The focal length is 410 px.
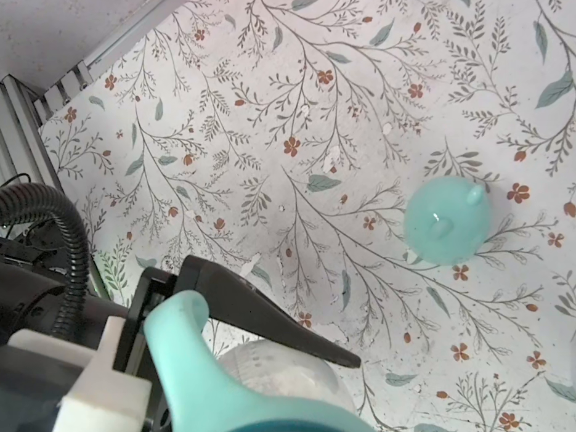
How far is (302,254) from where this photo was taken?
15.73 inches

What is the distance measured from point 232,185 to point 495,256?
0.253 m

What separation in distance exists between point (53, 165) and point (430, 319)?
1.504 feet

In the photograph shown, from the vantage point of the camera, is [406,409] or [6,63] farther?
[6,63]

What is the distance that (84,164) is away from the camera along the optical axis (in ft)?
1.606

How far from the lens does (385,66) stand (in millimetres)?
435

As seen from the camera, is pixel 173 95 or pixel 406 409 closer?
pixel 406 409

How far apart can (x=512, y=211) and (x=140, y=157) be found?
0.379 metres

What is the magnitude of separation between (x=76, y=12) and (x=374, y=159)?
1.445 ft

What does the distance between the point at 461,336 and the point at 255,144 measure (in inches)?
10.26

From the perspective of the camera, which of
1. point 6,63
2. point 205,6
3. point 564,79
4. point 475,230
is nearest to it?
point 475,230

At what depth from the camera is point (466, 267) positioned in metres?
0.364

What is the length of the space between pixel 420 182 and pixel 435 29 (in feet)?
0.478

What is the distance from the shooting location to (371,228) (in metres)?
0.392

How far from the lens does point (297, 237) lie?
405 millimetres

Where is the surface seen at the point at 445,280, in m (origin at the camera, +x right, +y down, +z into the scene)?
(0.135, 0.054, 0.365)

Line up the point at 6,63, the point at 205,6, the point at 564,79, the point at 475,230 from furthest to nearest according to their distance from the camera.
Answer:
the point at 6,63 > the point at 205,6 > the point at 564,79 > the point at 475,230

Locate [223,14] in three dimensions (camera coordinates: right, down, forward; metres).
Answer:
(-0.076, -0.213, 0.501)

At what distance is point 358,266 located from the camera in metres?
0.384

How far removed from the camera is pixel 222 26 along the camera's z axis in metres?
0.496

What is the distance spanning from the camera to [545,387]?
32.6 centimetres

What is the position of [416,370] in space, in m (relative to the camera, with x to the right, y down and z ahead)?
(0.109, 0.123, 0.349)
